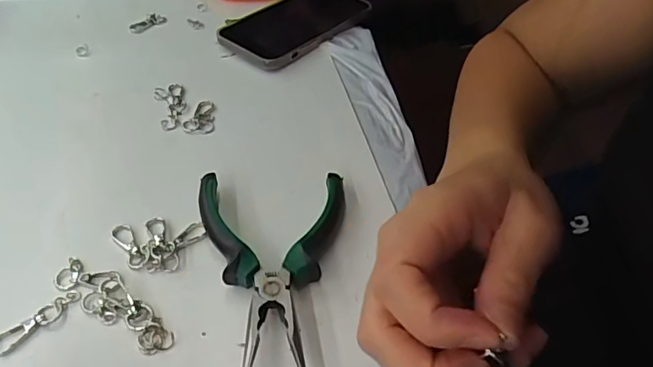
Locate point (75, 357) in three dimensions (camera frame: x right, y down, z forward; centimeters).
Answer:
(-13.9, 9.6, 28.3)

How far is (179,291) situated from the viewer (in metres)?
0.313

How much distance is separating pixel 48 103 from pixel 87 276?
0.691ft

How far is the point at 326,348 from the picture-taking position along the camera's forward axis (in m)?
0.293

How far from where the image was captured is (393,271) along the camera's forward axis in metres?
0.178

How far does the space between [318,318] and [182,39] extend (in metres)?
0.351

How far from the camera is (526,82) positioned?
37.2 centimetres

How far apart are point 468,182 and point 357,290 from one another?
131 millimetres

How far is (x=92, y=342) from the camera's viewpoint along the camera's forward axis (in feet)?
0.948

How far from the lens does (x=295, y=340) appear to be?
27.8 cm

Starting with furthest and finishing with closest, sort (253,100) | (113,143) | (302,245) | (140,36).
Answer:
(140,36), (253,100), (113,143), (302,245)

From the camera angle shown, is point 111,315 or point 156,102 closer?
point 111,315

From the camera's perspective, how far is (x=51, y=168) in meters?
0.410

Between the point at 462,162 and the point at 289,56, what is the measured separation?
0.829 ft

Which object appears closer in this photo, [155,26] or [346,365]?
[346,365]

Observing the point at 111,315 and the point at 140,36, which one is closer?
the point at 111,315

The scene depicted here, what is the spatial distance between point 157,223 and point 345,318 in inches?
5.53

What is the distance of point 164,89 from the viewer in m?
0.451

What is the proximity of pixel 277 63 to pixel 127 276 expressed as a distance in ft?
0.794

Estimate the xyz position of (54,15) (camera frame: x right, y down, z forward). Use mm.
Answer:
(-295, -182, 554)

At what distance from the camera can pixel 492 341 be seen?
0.169 metres

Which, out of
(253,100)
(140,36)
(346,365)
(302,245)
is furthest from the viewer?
(140,36)

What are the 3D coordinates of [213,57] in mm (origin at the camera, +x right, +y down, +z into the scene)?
(-110, -122, 501)
